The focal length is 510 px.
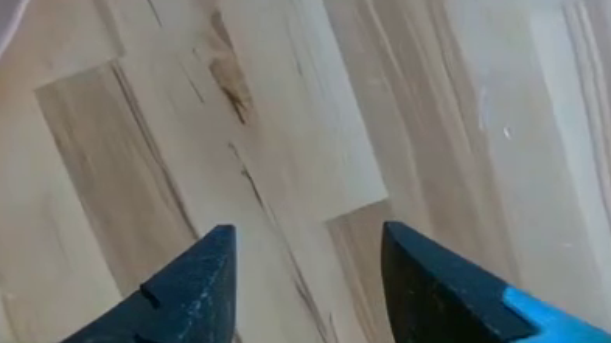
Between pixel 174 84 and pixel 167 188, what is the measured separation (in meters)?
0.047

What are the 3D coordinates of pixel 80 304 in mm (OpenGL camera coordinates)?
(-104, -62, -225)

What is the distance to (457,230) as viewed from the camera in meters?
0.249

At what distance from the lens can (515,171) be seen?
249 millimetres

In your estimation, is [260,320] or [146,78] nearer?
[146,78]

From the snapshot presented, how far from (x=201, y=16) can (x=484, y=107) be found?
13.7 centimetres

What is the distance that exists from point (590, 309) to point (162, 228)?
21.6cm

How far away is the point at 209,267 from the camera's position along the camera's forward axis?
0.081 metres

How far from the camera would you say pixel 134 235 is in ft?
0.737

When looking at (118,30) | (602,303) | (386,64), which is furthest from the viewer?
(602,303)

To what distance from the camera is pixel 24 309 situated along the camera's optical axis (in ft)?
0.726

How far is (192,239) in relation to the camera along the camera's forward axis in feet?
0.753

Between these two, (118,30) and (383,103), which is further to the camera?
(383,103)

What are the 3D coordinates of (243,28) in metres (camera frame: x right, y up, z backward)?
(-0.028, 0.063, -0.220)

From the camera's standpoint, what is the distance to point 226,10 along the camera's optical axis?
0.217 meters

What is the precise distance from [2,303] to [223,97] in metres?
0.138

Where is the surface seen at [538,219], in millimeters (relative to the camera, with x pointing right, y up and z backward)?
(113, -23, -255)

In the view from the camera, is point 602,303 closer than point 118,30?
No

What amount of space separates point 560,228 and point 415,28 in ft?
0.399

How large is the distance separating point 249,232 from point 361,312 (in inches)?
2.66

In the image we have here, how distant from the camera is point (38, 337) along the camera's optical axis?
0.224 m

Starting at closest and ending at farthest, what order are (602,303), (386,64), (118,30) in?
(118,30) < (386,64) < (602,303)

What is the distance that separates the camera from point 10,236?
8.49 inches
